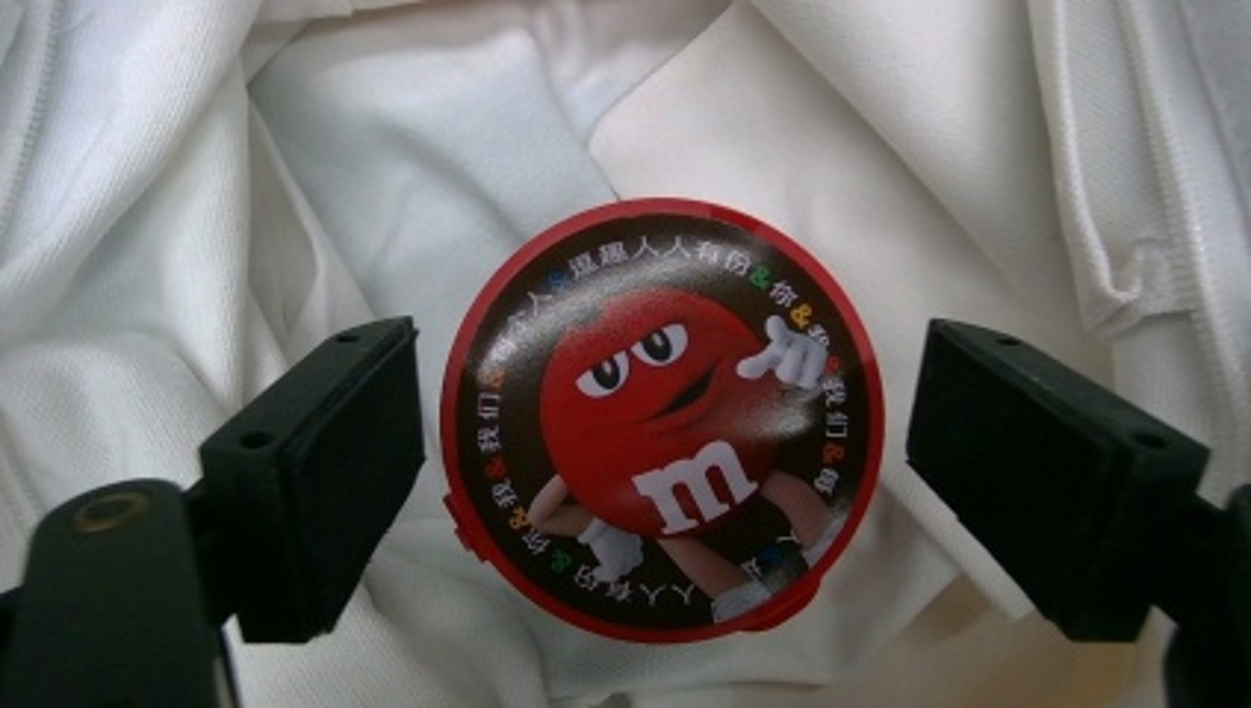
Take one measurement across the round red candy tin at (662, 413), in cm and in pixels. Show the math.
Physical size ≈ 6.3 cm
Endpoints: (662, 202), (662, 641)
Apparent size = 641 − 202 = 439 px
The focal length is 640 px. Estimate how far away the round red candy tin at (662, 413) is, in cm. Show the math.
Depth = focal length × physical size / apparent size = 640 × 6.3 / 439 = 9.2 cm
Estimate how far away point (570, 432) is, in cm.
9.0
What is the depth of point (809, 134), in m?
0.162
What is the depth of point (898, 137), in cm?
14.2
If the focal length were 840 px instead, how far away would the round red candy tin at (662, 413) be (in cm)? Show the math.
Depth = focal length × physical size / apparent size = 840 × 6.3 / 439 = 12.1 cm
